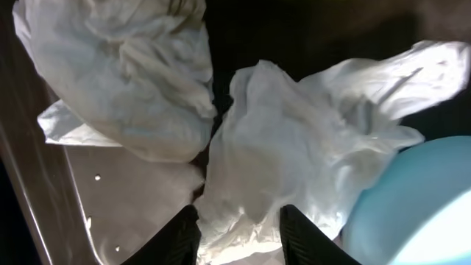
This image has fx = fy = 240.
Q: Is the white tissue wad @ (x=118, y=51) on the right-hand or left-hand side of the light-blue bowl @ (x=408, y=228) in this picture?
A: Left
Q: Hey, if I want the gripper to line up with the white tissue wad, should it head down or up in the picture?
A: Up
